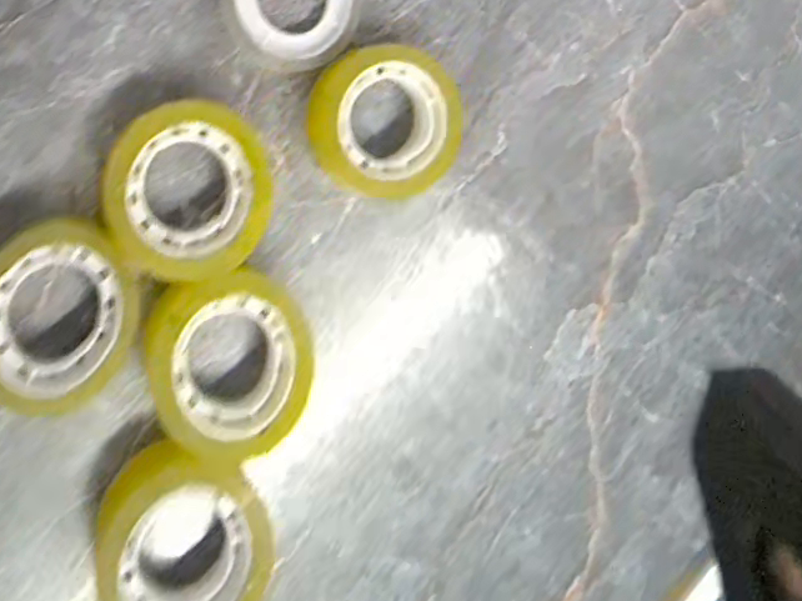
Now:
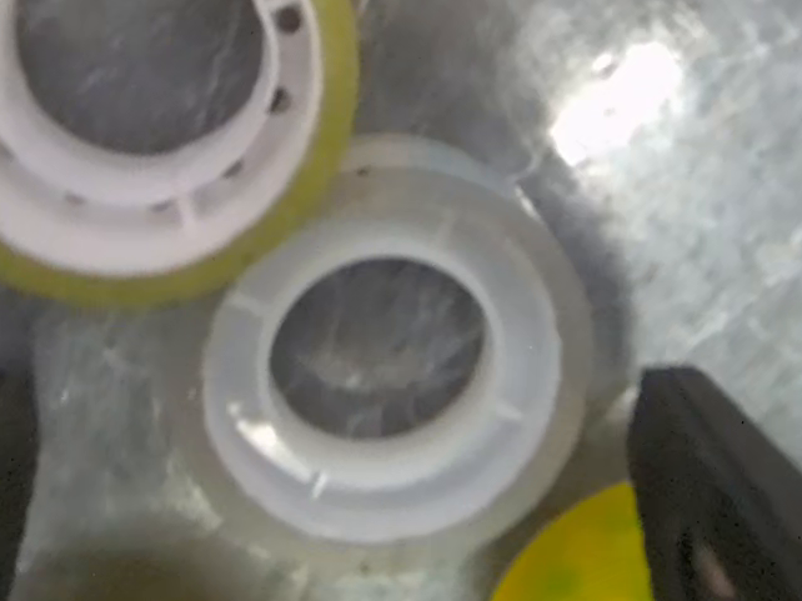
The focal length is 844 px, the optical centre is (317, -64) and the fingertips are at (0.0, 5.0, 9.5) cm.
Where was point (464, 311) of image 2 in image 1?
out of view
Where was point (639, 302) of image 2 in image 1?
[378, 0]
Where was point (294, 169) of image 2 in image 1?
out of view
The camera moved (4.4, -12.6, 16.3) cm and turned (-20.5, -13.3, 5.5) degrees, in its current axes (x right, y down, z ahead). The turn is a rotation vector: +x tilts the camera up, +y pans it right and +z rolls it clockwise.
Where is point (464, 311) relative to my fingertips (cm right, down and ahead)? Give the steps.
Match in image 1: out of view, so can't triangulate
Depth by eye ≈ 9.9 cm
Right of the camera ≈ 1.7 cm
Down from the camera ≈ 4.2 cm
From the fingertips = (right, down, depth) − fingertips = (1.7, 4.2, 9.9) − (0.0, 5.0, 9.5) = (1.7, -0.8, 0.4) cm
Would the fingertips close on that exact spot? maybe
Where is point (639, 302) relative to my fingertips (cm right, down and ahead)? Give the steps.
Match in image 1: (378, 0)
Lens distortion: small
Corrected for the turn = (378, 0) rotated by (20.5, 13.3, -5.5) degrees = (582, -331)
Shift in y = -331 − 302 = -633 px
Pixels from centre = -331 − (-64) = -267 px
Depth = (focal length × move down − pixels from centre × move ahead) ÷ shift = (844 × (-12.6) − (-267) × 16.3) ÷ (-633) = (-10634.4 − (-4352.1)) ÷ (-633) = -6282.3 ÷ (-633) = 9.9 cm
Right of the camera ≈ 3.8 cm
Down from the camera ≈ 4.0 cm
From the fingertips = (right, down, depth) − fingertips = (3.8, 4.0, 9.9) − (0.0, 5.0, 9.5) = (3.8, -1.0, 0.4) cm
Would the fingertips close on that exact spot? maybe
